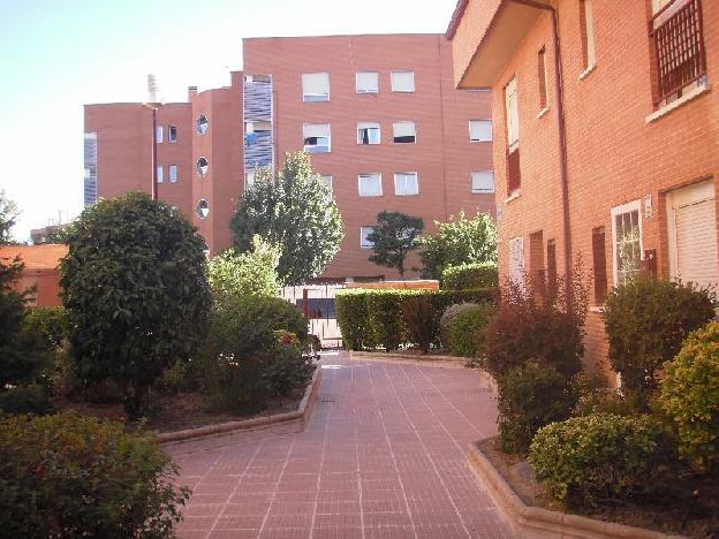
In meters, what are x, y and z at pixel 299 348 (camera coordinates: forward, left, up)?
(13.40, 1.00, -1.30)

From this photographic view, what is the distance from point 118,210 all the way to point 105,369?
1.86 metres

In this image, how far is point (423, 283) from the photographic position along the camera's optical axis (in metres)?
32.0

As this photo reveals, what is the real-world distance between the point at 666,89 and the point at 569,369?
3189 mm

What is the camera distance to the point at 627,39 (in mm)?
9612

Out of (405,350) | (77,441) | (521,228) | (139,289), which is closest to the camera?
(77,441)

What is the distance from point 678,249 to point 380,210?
37.7m

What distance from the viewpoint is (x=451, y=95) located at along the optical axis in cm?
4707

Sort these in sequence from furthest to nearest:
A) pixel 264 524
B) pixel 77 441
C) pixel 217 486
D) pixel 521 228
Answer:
pixel 521 228, pixel 217 486, pixel 264 524, pixel 77 441

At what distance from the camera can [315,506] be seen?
21.3 feet

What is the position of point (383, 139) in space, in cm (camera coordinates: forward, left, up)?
(4634, -135, 740)

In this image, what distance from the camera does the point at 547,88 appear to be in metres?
13.2

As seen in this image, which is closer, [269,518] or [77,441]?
[77,441]

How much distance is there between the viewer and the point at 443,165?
46.5 m

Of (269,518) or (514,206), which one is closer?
(269,518)

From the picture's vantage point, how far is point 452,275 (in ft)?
85.3

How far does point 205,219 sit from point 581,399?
45.2 m

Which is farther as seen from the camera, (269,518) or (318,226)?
(318,226)

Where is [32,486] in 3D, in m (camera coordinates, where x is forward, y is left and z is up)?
(4.12, 1.66, -1.10)

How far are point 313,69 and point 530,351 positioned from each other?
3993 centimetres

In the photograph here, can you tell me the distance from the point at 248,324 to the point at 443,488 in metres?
4.62

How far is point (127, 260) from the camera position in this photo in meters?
9.18

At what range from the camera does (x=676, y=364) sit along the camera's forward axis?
512 centimetres
